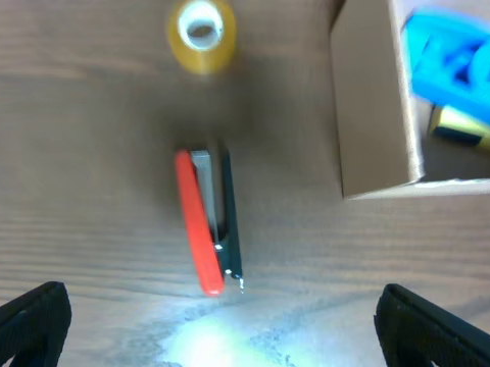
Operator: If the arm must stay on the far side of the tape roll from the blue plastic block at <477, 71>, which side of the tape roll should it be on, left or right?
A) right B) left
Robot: B)
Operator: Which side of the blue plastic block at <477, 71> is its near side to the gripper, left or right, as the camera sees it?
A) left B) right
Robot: A)
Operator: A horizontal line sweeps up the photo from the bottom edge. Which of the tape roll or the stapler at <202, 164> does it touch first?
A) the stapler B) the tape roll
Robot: A)
